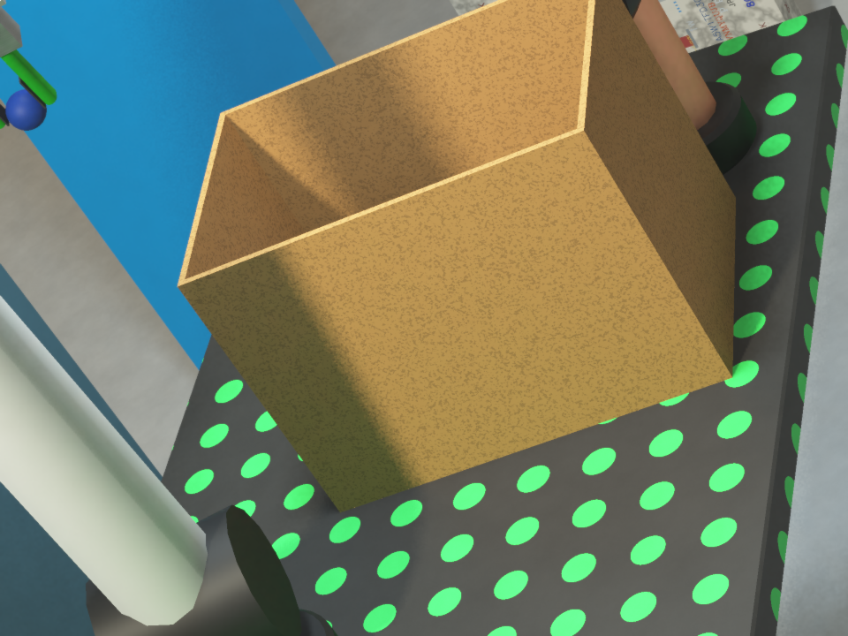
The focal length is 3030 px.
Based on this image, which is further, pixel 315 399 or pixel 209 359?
pixel 209 359

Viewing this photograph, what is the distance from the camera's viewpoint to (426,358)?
2021mm

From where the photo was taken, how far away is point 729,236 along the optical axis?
2114mm

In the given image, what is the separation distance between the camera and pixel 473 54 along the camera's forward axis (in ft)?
6.889

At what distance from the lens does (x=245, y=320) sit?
2.014 metres

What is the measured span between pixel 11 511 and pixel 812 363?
4.185 ft

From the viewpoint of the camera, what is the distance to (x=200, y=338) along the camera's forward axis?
154.77 inches

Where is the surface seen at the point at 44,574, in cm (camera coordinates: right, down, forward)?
(-32.1, 21.7, 256.6)

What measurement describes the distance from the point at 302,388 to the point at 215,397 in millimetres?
274

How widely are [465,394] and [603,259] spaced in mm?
150

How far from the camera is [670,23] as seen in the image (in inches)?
85.03

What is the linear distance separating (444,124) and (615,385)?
244 mm

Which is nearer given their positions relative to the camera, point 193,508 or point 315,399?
point 315,399

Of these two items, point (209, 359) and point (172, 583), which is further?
point (209, 359)

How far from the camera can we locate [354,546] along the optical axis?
2078 mm

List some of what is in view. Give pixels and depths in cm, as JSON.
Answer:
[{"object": "ball", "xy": [25, 111], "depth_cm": 209.4}]

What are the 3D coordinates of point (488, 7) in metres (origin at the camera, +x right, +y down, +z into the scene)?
(0.044, -0.212, 2.075)

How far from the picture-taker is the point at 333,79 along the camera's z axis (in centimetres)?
212.4
